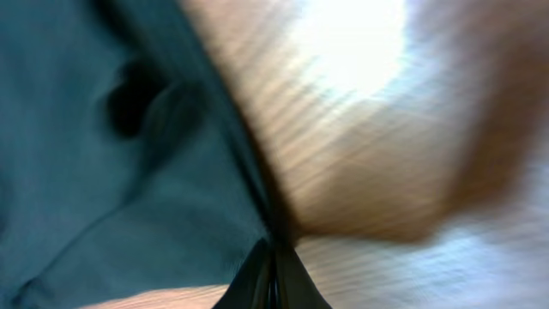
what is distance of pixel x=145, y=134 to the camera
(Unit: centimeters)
10.8 centimeters

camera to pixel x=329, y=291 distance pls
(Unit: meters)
0.103 meters

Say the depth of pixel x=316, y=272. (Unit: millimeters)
103 millimeters

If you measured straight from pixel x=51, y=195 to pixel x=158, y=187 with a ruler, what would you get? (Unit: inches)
3.2 inches

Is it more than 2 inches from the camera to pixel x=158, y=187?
Yes

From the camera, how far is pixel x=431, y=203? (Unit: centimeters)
7.3 centimeters

